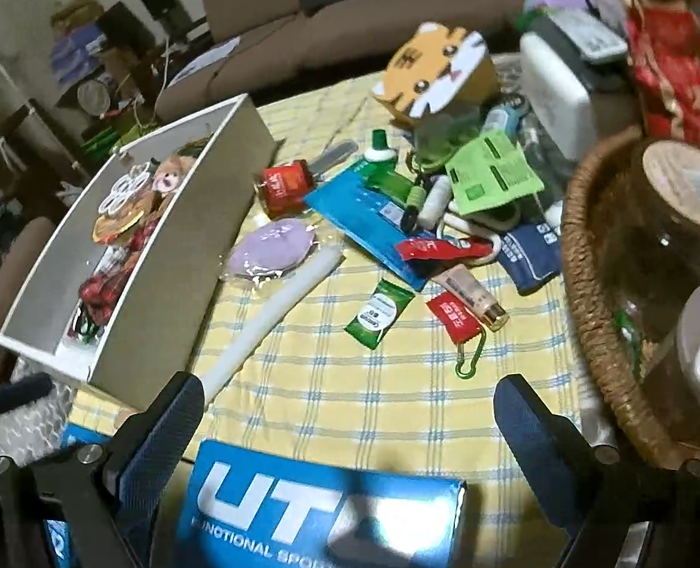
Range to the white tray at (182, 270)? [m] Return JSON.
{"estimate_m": 0.337}
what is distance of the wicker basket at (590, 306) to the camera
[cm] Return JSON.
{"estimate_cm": 16.7}
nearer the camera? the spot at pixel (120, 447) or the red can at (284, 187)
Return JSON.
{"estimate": "spot at pixel (120, 447)"}
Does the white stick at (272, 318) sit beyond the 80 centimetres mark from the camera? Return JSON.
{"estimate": false}
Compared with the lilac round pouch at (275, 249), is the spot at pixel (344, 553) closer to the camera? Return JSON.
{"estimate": true}
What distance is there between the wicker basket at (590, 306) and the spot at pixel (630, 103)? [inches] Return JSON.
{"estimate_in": 8.0}
